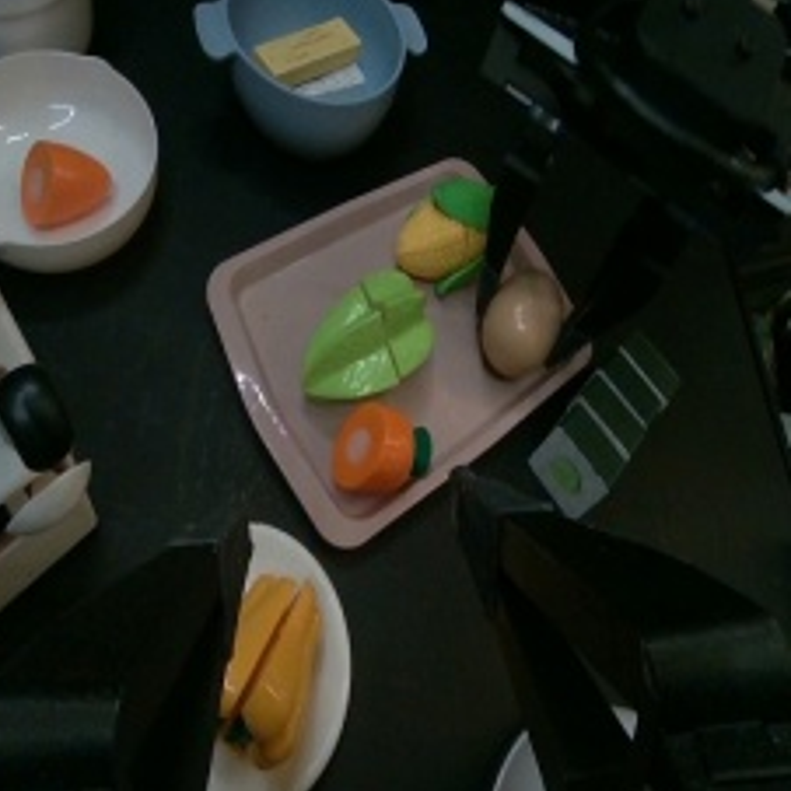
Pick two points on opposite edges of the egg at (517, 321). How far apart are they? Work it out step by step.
Physical size ≈ 4.2 cm
Edge pixels: (486, 306), (555, 340)
Size in the image = √((555 - 486)² + (340 - 306)²) = 77 px
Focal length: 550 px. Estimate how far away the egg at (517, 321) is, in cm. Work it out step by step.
Depth = focal length × physical size / size in the image = 550 × 4.2 / 77 = 30.0 cm
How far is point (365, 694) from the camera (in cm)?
26.2
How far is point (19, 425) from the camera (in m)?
0.179
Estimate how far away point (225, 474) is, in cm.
29.1
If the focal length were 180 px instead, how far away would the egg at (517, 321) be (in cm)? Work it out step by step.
Depth = focal length × physical size / size in the image = 180 × 4.2 / 77 = 9.8 cm
